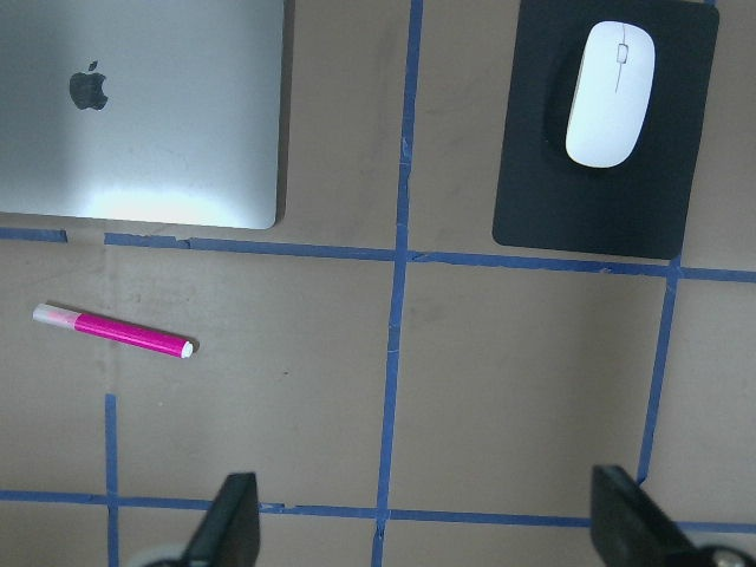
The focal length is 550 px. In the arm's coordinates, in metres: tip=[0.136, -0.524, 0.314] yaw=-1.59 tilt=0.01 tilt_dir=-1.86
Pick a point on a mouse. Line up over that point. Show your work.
Mouse: pixel (616, 76)
Spot straight below the gripper: (392, 315)
Error right in the picture: about 0.176 m
Error up in the picture: about 0.191 m
Picture right, in the arm's axes = (cos(yaw), sin(yaw)) = (cos(-1.59), sin(-1.59)) = (-0.019, -1.000)
Picture up, in the arm's axes = (-sin(yaw), cos(yaw)) = (1.000, -0.019)
Move = error right * picture right + error up * picture up = 0.176 * (-0.019, -1.000) + 0.191 * (1.000, -0.019) = (0.188, -0.180) m
Goal = tip + move = (0.136, -0.524) + (0.188, -0.180) = (0.324, -0.704) m
Length of the move = sqrt(0.188^2 + (-0.180)^2) = 0.260 m
Lined up to begin with (within 0.02 m)? 0.260 >= 0.02, so no
